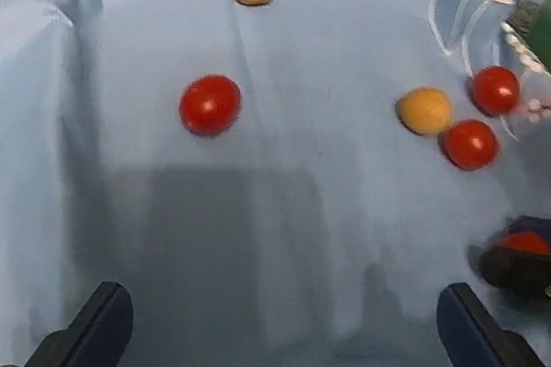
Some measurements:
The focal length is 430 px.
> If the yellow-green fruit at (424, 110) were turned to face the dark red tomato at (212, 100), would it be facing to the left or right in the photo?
Left.
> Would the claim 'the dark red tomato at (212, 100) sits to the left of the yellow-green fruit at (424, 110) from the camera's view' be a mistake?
No.
